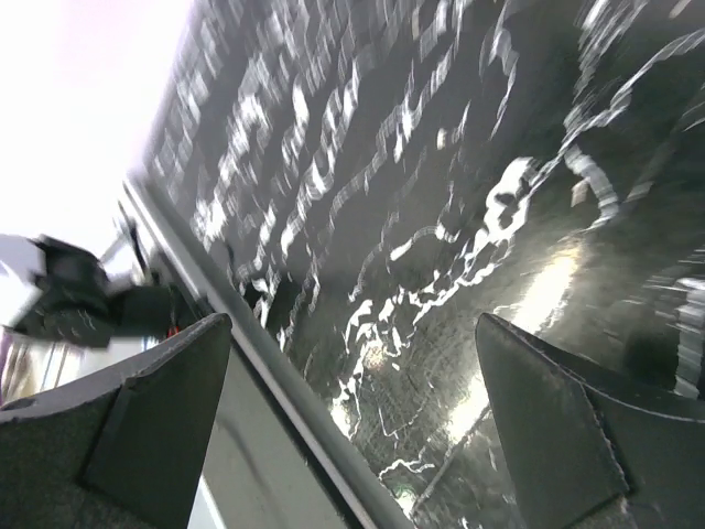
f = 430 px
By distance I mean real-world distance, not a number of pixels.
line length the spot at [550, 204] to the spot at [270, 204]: 246 mm.
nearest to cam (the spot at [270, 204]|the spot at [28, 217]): The spot at [270, 204].
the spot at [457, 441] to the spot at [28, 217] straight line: 686 mm.
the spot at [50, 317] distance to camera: 368 mm.
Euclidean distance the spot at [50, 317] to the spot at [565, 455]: 416 mm.
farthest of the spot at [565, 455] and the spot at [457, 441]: The spot at [457, 441].
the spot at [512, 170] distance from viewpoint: 229 mm.
